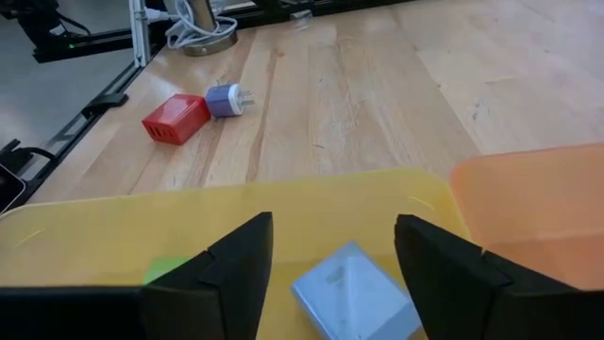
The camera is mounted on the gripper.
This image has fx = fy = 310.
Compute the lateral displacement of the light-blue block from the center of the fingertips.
1.5 centimetres to the right
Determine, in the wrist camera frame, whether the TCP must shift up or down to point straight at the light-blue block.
Down
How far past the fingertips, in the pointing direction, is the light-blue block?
2.8 centimetres
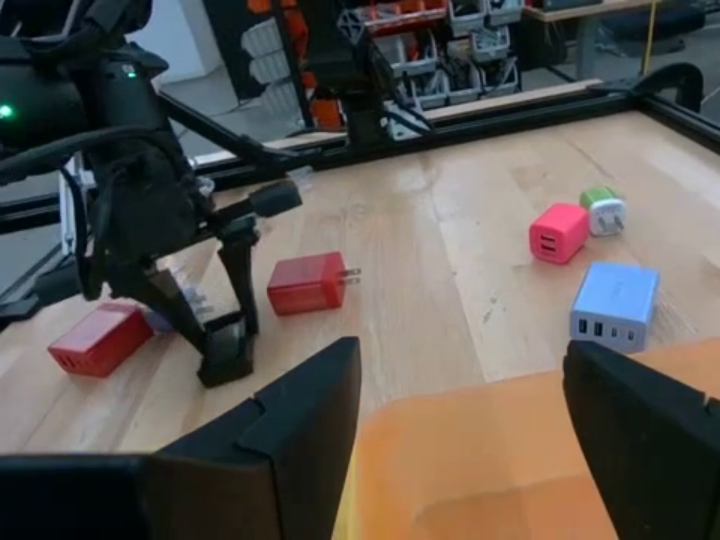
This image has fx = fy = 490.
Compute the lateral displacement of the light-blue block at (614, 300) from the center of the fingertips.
11.2 centimetres to the right
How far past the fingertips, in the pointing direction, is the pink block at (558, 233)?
26.1 centimetres
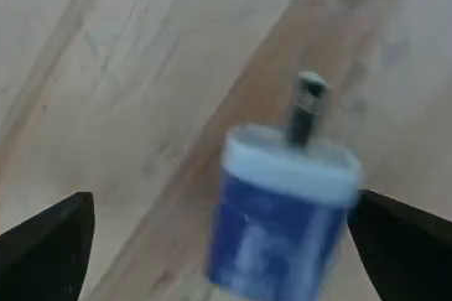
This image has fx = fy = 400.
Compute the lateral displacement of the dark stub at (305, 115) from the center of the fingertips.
2.4 centimetres to the right
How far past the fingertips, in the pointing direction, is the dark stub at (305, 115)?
1.2 centimetres
